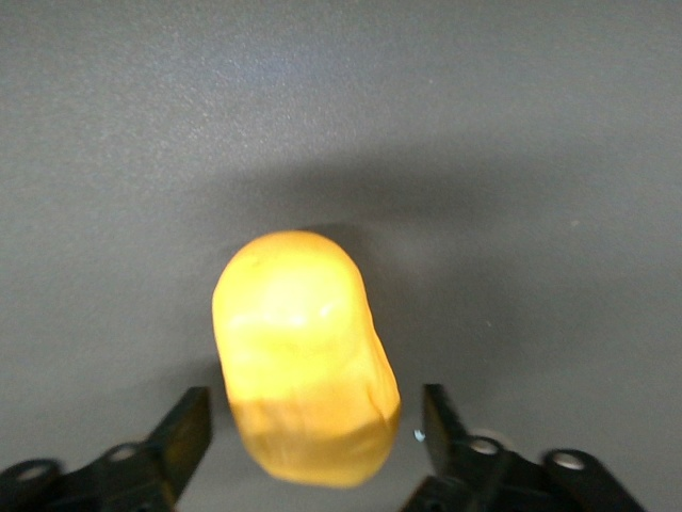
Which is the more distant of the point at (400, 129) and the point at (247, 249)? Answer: the point at (400, 129)
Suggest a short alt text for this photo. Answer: A smooth, rounded yellow object sits on a grey surface near two black gripper fingers.
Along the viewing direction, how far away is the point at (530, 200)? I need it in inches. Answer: 6.4 inches
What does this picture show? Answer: It shows a lumpy, oblong yellow object on a plain grey surface, with the black fingers of a gripper reaching in from the bottom corners.
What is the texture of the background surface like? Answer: It is mostly plain and matte, with a fine grainy speckle.
